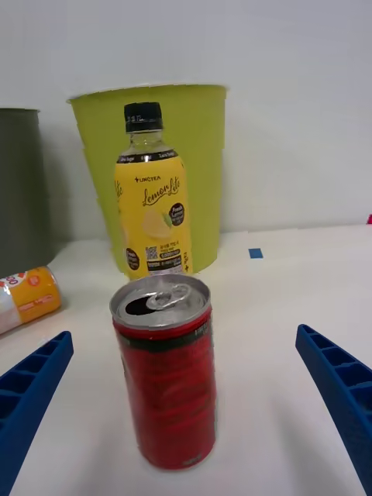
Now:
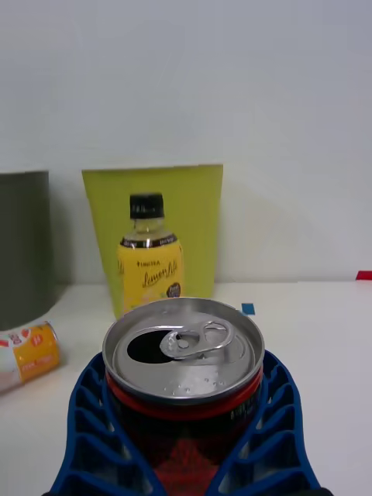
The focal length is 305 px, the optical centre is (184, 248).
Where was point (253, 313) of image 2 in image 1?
[260, 257]
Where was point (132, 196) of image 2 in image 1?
[126, 106]
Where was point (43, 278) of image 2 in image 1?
[40, 229]
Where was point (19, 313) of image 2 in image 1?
[17, 264]
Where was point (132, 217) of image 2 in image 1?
[127, 131]
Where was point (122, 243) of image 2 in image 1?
[118, 161]
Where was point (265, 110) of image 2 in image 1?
[269, 36]
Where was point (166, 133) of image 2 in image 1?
[162, 68]
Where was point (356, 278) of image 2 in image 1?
[367, 222]
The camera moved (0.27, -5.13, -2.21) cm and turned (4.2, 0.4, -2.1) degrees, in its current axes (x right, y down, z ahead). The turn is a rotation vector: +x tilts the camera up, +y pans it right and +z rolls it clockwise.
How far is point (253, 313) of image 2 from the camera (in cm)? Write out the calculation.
Match in image 1: (260, 257)
Lens distortion: small
With the camera's turn undone = (260, 257) rotated by (-4.2, -0.4, 2.1) degrees = (257, 282)
Shift in y = 282 − 313 = -31 px
Pixels from centre = 282 − 248 = 34 px
Depth = (focal length × move down − pixels from centre × move ahead) ÷ shift = (305 × (-5.13) − 34 × (-2.21)) ÷ (-31) = (-1564.65 − (-75.14)) ÷ (-31) = -1489.51 ÷ (-31) = 48.0 cm
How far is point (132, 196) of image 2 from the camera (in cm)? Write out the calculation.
Match in image 1: (126, 106)
Lens distortion: small
With the camera's turn undone = (126, 106) rotated by (-4.2, -0.4, 2.1) degrees = (130, 130)
Shift in y = 130 − 196 = -66 px
Pixels from centre = 130 − 248 = -118 px
Depth = (focal length × move down − pixels from centre × move ahead) ÷ shift = (305 × (-5.13) − (-118) × (-2.21)) ÷ (-66) = (-1564.65 − 260.78) ÷ (-66) = -1825.43 ÷ (-66) = 27.7 cm
